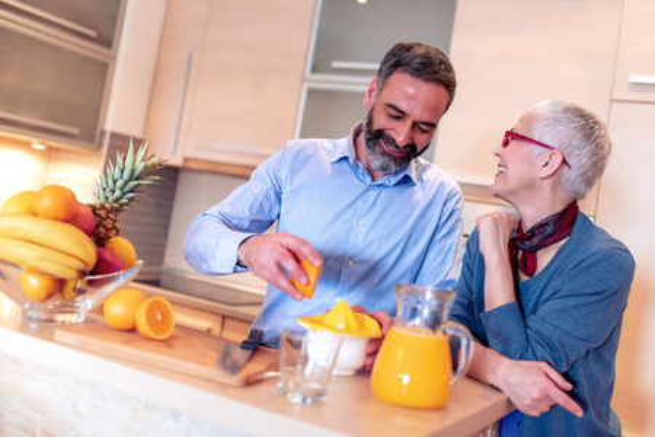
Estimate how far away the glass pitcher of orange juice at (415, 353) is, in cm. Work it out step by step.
Edges: (420, 286), (421, 409)
True span ~ 18.3 cm
Span in pixels = sqrt((421 - 420)**2 + (409 - 286)**2) = 123 px
Focal length ~ 630 px
Depth = focal length * true span / span in pixels = 630 * 18.3 / 123 = 93.7 cm
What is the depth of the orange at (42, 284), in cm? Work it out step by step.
Edges: (20, 286), (60, 286)
True span ~ 6.8 cm
Span in pixels = 60 - 20 = 40 px
Depth = focal length * true span / span in pixels = 630 * 6.8 / 40 = 107.1 cm
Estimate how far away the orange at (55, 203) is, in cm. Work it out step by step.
Edges: (32, 203), (77, 203)
True span ~ 7.8 cm
Span in pixels = 77 - 32 = 45 px
Depth = focal length * true span / span in pixels = 630 * 7.8 / 45 = 109.2 cm
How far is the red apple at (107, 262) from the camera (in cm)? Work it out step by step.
Edges: (93, 268), (123, 268)
True span ~ 5.4 cm
Span in pixels = 123 - 93 = 30 px
Depth = focal length * true span / span in pixels = 630 * 5.4 / 30 = 113.4 cm
